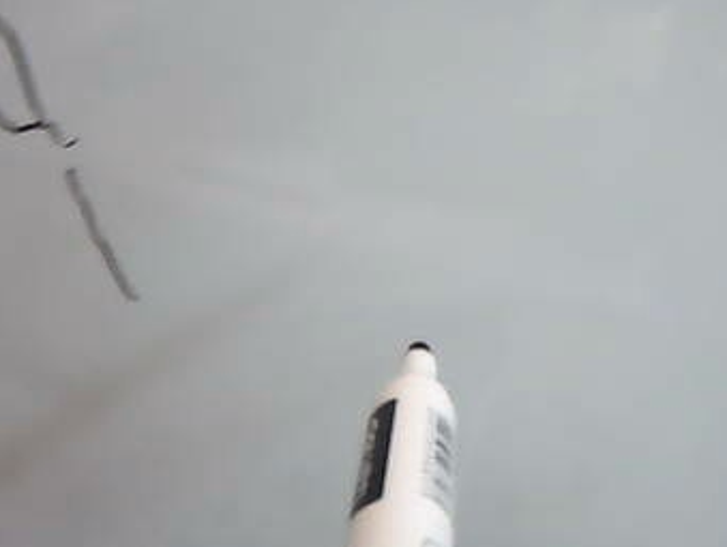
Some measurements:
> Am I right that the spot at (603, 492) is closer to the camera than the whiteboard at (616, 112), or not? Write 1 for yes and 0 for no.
0
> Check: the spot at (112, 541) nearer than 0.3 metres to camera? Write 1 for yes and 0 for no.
0
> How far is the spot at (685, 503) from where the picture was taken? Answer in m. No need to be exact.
0.35 metres
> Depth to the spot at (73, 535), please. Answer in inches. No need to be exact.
17 inches
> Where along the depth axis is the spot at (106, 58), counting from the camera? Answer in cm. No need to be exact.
33 centimetres
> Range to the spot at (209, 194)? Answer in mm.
344 millimetres
